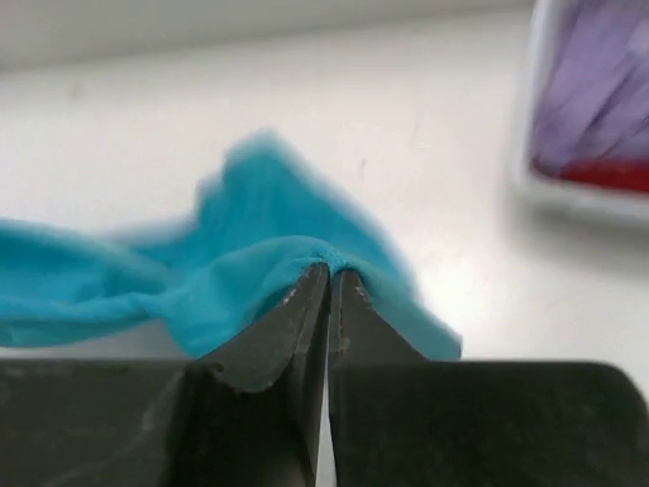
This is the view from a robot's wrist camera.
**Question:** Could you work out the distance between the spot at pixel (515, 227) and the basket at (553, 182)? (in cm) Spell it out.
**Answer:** seven centimetres

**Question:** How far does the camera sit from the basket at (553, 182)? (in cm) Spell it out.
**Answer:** forty-seven centimetres

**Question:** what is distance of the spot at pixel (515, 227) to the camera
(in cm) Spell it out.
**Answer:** fifty-three centimetres

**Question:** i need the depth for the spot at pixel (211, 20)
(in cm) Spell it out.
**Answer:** sixty-six centimetres

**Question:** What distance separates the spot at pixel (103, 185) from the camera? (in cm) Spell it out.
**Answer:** sixty-nine centimetres

